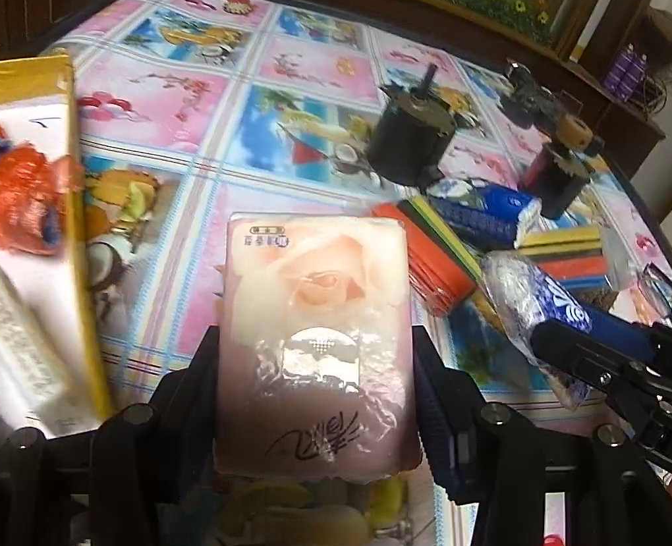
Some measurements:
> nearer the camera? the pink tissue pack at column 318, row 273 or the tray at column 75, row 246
the pink tissue pack
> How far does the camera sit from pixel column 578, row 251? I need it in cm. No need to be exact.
about 24 cm
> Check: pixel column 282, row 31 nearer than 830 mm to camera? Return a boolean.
true
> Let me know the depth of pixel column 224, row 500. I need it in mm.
about 145 mm
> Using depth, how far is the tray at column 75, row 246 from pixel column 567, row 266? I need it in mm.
about 275 mm
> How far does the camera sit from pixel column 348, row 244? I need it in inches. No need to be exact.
about 5 in
